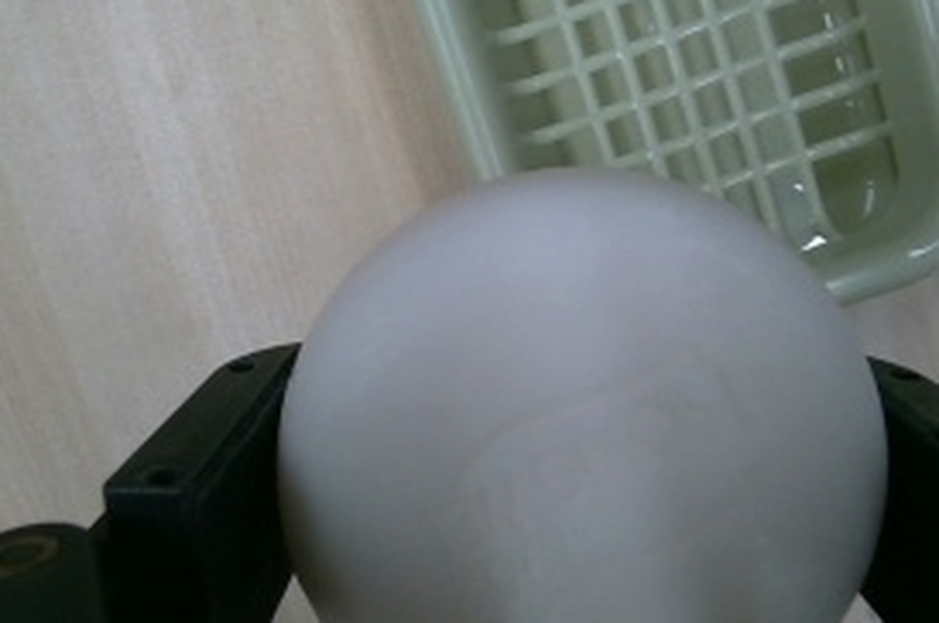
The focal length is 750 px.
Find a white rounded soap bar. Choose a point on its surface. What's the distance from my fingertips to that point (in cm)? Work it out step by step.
Where the fingertips would meet: at (544, 378), depth ≈ 11.2 cm
White rounded soap bar: at (584, 433), depth ≈ 6.7 cm
Ahead = object depth − fingertip depth = 6.7 − 11.2 = -4.5 cm
Right of the fingertips ≈ 0.0 cm
Down from the fingertips ≈ 0.2 cm
Total distance = √(ahead² + right² + down²) = √((-4.5)² + 0.0² + 0.2²) = 4.5 cm
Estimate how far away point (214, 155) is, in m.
0.162
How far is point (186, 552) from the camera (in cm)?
6.5
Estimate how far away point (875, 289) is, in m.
0.129
